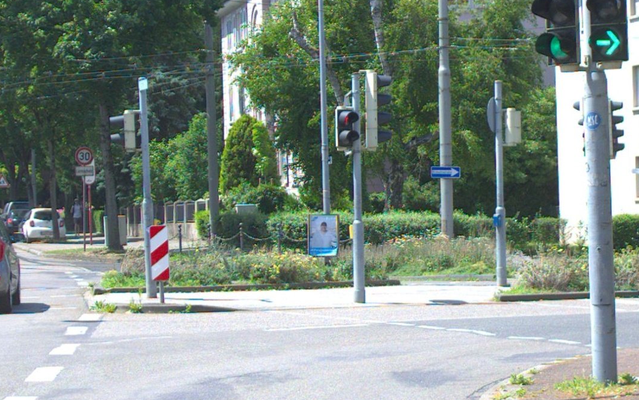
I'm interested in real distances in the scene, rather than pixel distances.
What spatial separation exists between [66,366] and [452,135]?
43.3 meters

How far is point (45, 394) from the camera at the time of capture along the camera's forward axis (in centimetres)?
1582

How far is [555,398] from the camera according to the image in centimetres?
1451

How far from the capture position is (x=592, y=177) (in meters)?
71.1

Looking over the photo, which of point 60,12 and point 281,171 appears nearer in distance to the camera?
point 60,12

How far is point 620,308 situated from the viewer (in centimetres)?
2736

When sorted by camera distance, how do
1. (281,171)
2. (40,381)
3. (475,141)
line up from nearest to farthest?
(40,381), (475,141), (281,171)

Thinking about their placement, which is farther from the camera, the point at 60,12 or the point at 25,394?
the point at 60,12

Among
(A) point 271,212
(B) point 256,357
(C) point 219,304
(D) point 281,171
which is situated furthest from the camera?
(D) point 281,171

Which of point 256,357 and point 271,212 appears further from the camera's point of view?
point 271,212

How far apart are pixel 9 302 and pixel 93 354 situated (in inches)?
312

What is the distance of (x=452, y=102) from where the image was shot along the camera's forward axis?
6057cm

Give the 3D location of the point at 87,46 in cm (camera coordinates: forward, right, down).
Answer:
(6169, -694, -457)

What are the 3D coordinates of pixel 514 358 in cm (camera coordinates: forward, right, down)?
(1910, 181, 146)

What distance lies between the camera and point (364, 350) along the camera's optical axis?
66.7ft

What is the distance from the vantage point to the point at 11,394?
15.8 m

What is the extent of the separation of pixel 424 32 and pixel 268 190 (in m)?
15.1

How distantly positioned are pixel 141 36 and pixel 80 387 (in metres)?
49.6

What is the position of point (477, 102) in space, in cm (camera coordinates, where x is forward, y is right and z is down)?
(5885, 452, -276)

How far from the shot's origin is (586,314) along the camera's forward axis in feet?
84.0

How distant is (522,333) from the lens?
73.6 ft

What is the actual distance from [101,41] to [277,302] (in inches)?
1337

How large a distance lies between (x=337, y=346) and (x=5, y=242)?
8599mm
